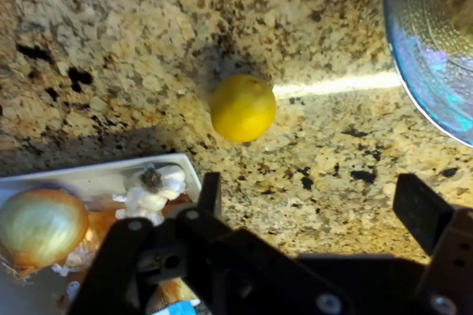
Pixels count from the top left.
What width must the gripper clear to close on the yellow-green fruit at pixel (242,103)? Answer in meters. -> Maybe 0.055 meters.
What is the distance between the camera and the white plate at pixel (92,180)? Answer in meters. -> 0.382 meters.
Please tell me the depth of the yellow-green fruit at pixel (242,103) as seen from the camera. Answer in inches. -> Roughly 10.3 inches from the viewpoint.
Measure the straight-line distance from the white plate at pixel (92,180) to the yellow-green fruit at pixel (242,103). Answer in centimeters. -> ~22.8 centimeters
